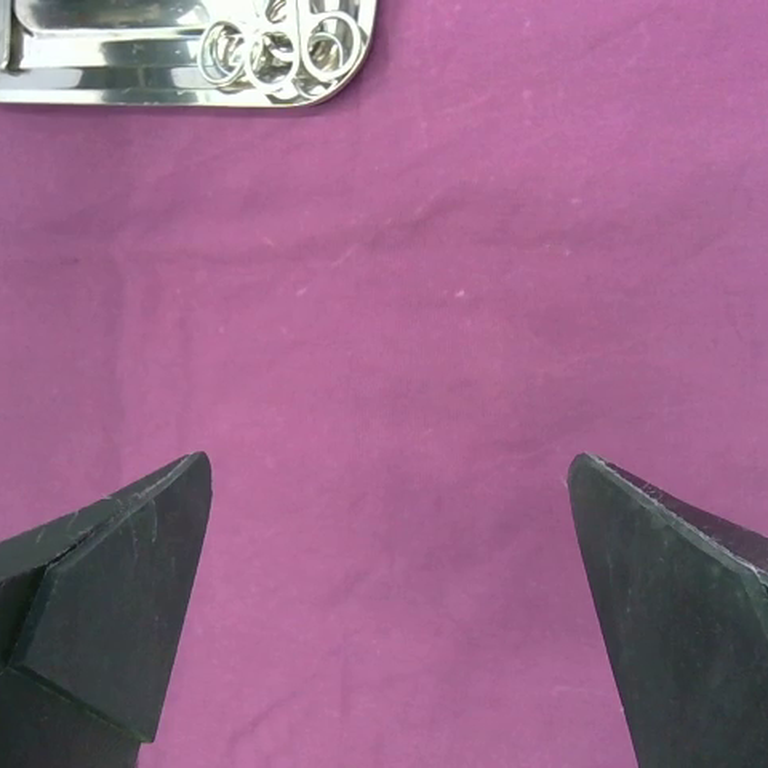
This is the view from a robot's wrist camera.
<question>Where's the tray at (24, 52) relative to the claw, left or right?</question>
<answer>left</answer>
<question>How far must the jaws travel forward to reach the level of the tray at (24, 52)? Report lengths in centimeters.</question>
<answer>about 25.5 cm</answer>
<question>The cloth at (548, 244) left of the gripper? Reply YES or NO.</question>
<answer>NO</answer>
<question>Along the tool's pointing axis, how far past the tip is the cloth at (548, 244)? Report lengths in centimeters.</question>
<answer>about 12.5 cm</answer>
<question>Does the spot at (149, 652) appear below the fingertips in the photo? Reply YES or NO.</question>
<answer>YES</answer>
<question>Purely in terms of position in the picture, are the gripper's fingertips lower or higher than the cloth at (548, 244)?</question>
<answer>lower</answer>
